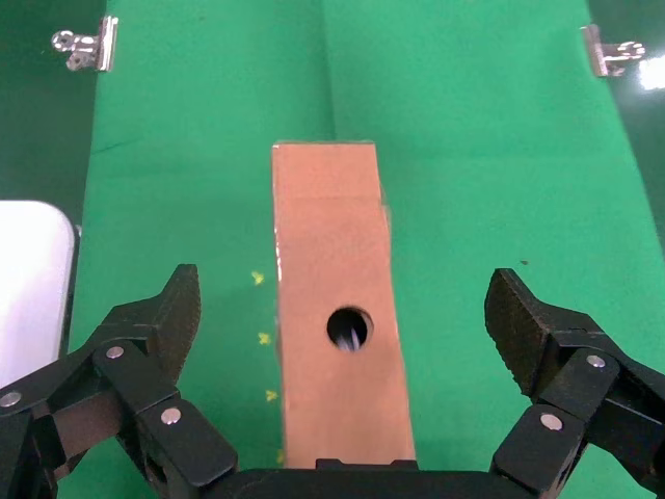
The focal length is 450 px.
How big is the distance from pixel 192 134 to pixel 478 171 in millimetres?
323

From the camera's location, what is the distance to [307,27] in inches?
21.80

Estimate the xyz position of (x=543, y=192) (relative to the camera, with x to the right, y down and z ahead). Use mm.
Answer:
(230, -62, 502)

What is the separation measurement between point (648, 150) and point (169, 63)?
56.1cm

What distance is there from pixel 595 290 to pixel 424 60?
1.059ft

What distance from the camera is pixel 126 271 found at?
0.466 m

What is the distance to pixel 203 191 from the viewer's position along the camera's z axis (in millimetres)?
489

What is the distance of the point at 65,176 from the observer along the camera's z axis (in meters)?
0.507

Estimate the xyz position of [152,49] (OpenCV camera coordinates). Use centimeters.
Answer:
(-21.9, -24.2, 54.1)

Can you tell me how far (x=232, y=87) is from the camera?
52.7 cm

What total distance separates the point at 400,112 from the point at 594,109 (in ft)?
0.739

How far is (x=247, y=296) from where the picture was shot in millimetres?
454

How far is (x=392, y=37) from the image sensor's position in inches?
21.95

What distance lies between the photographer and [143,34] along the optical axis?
545 millimetres

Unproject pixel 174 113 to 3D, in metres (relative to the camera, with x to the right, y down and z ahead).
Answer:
(-0.183, -0.156, 0.517)

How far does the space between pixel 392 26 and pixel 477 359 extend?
1.329 ft

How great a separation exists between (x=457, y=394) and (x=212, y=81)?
0.435 meters

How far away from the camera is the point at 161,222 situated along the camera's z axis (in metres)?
0.486
